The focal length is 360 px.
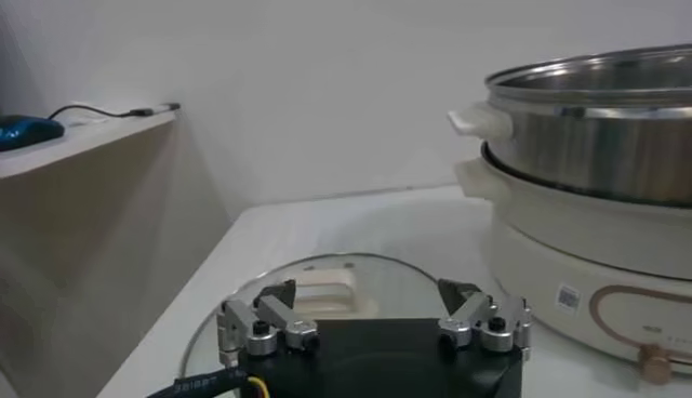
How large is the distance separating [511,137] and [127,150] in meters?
0.710

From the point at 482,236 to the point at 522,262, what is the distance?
6.74 inches

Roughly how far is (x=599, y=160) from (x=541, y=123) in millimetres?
49

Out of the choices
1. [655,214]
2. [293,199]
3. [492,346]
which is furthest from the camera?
[293,199]

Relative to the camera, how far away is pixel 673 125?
0.207 metres

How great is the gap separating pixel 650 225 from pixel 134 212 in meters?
0.845

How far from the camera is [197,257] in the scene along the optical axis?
0.791 m

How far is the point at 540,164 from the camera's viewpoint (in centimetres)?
28.4

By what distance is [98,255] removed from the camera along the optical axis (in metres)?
0.808

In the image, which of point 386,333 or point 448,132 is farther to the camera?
point 448,132

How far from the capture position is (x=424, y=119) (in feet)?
2.104

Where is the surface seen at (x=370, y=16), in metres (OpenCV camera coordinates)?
(0.034, -0.305, 0.582)

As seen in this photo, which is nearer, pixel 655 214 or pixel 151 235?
pixel 655 214

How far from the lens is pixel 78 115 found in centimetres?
64.1

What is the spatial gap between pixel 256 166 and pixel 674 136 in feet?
2.027

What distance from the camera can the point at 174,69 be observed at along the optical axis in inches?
25.17

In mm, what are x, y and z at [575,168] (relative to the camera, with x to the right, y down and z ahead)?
(165, -25, 257)

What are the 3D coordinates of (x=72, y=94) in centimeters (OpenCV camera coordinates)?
(-52.9, -20.6, 67.2)

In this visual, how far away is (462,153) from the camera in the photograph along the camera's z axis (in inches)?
25.96

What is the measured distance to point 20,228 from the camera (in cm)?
79.6

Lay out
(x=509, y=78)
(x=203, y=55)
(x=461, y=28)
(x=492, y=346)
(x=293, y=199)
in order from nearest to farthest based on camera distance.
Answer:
(x=492, y=346)
(x=509, y=78)
(x=461, y=28)
(x=203, y=55)
(x=293, y=199)

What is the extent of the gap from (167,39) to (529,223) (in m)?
0.647

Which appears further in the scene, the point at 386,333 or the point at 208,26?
the point at 208,26
